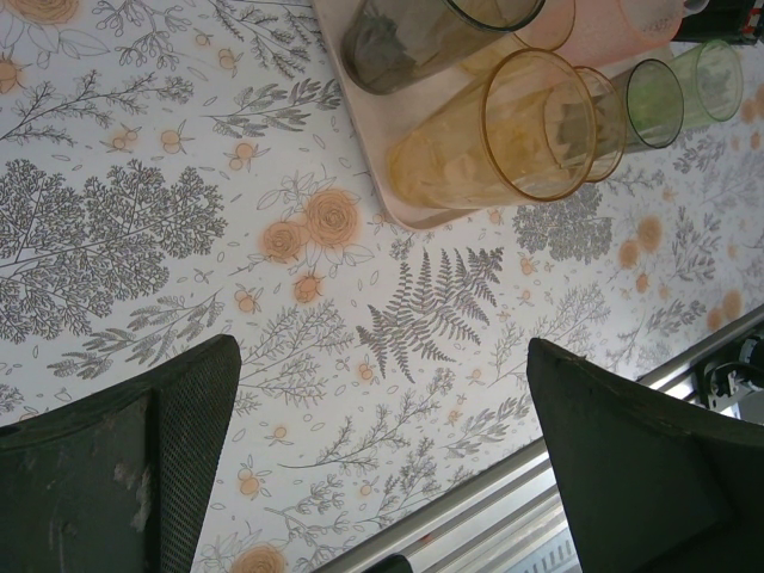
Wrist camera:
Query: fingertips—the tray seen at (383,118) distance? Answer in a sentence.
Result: Measured at the fingertips, my distance to the tray seen at (383,118) is 10 inches.
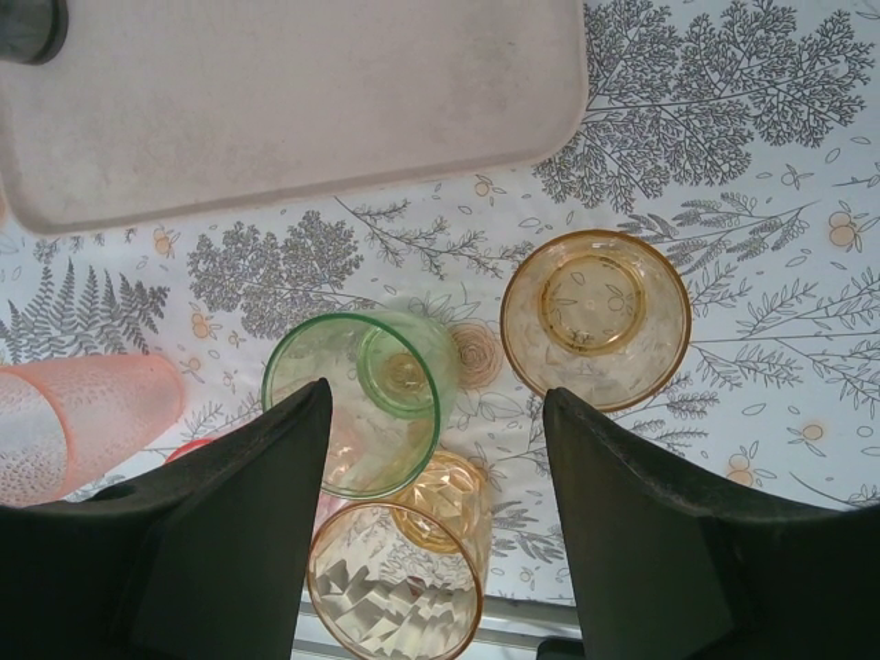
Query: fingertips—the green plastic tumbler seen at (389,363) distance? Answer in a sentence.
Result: Measured at the fingertips, my distance to the green plastic tumbler seen at (389,363) is 7 inches.
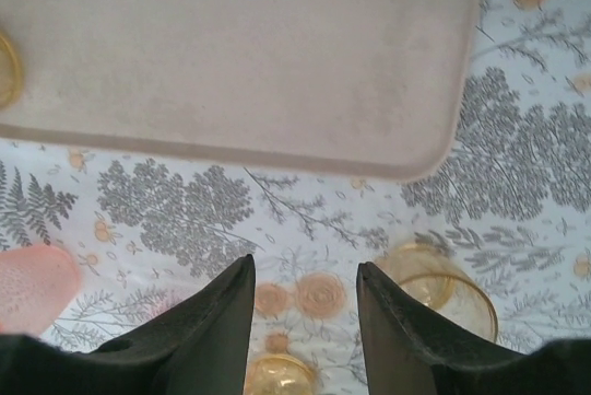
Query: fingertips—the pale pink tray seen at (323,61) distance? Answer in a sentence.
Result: Measured at the fingertips, my distance to the pale pink tray seen at (323,61) is 7 inches.
